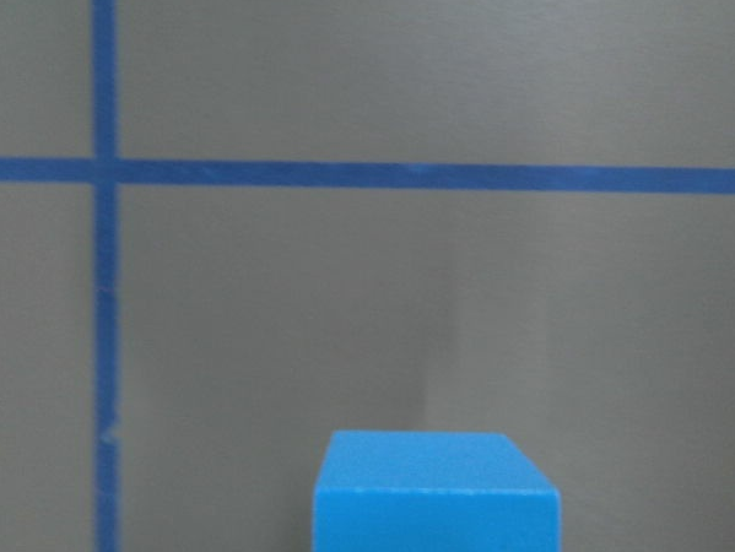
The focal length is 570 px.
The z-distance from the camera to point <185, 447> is two hundred twenty-one millimetres.
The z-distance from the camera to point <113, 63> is two hundred nineteen millimetres.
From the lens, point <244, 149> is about two hundred eighteen millimetres away.
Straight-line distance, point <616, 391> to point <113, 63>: two hundred thirty-one millimetres.
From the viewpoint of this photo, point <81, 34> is two hundred nineteen millimetres away.
